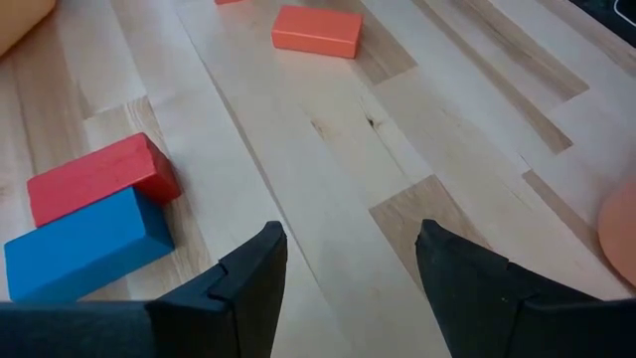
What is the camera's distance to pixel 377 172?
0.19 meters

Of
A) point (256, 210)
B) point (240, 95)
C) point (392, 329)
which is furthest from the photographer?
point (240, 95)

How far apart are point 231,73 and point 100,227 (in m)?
0.13

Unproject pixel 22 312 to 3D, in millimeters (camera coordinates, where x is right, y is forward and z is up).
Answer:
(-33, 35, -14)

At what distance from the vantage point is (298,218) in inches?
7.05

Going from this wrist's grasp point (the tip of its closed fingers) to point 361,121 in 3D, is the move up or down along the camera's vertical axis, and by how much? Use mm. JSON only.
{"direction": "up", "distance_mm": 58}

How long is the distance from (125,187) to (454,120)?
0.630ft

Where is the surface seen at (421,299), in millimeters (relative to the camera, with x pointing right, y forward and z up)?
(50, 159, -58)

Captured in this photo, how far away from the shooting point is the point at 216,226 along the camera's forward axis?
178 millimetres

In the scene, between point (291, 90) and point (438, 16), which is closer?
point (291, 90)

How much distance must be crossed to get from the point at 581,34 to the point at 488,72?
0.08 m

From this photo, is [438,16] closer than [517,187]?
No

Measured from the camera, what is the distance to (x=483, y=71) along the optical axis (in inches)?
8.71

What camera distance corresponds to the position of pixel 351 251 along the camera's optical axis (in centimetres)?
17.0

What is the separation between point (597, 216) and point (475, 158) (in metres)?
0.07

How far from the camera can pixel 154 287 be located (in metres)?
0.17

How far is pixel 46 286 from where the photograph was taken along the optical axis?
5.48 inches

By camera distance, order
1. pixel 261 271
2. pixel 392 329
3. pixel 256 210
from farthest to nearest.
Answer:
pixel 256 210
pixel 392 329
pixel 261 271

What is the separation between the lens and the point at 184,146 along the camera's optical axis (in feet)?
0.66

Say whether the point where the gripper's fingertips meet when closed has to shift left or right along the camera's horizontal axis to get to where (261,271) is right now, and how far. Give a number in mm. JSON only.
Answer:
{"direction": "left", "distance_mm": 24}

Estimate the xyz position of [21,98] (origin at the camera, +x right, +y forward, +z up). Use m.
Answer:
(-0.206, 0.219, 0.057)

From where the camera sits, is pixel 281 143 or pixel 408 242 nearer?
pixel 408 242

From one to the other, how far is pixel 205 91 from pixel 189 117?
0.88 inches

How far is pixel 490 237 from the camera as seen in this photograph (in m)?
0.17

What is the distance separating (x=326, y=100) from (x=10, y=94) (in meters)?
0.22

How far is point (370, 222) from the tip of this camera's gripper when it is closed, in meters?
0.07

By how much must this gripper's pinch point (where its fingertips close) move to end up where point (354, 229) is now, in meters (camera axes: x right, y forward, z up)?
(0.008, 0.066, -0.006)
